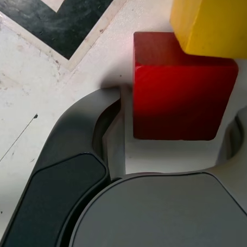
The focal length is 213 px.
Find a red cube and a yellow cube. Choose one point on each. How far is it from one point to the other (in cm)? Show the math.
Red cube: at (177, 87), depth ~ 9.0 cm
Yellow cube: at (232, 19), depth ~ 7.0 cm
Gap across the image ~ 2.3 cm
Depth gap = 9.0 - 7.0 = 2.0 cm
Total distance = sqrt(gap across the image**2 + depth gap**2) = sqrt(2.3**2 + 2.0**2) = 3.0 cm
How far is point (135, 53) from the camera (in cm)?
9.3
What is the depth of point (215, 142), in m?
0.161
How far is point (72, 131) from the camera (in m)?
0.086
